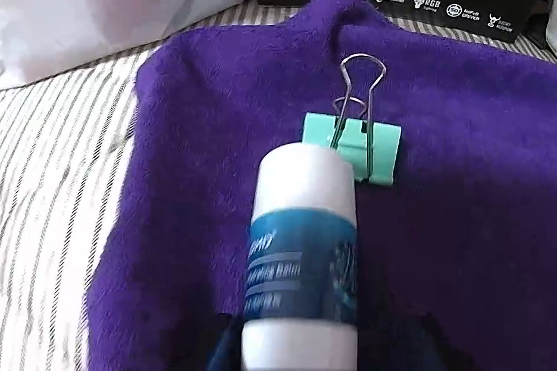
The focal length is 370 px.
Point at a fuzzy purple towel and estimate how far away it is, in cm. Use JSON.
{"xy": [504, 230], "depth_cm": 15.9}
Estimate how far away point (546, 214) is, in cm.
16.7
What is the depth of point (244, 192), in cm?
15.1
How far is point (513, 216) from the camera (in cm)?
16.3
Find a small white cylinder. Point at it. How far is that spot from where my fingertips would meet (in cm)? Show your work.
Where the fingertips would meet: at (325, 323), depth ≈ 13.1 cm
Small white cylinder: at (299, 329), depth ≈ 9.7 cm
Forward = object depth - fingertip depth = 9.7 - 13.1 = -3.4 cm
Right of the fingertips ≈ -0.7 cm
Down from the fingertips ≈ -0.7 cm
Total distance = √(forward² + right² + down²) = √((-3.4)² + (-0.7)² + (-0.7)²) = 3.5 cm
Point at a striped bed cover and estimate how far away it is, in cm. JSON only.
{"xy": [21, 206], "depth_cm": 14.3}
